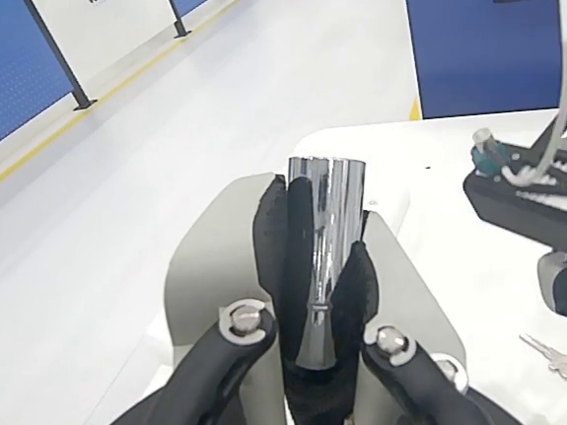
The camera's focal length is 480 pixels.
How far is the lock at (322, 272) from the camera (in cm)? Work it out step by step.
True span: about 5.0 cm
Opposite edges: (319, 370), (326, 157)
Span in the image = sqrt((326 - 319)^2 + (370 - 157)^2) = 213 px
Depth = focal length * true span / span in the image = 480 * 5.0 / 213 = 11.3 cm
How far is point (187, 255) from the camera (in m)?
0.096
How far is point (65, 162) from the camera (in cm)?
270.7
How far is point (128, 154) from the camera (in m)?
2.554
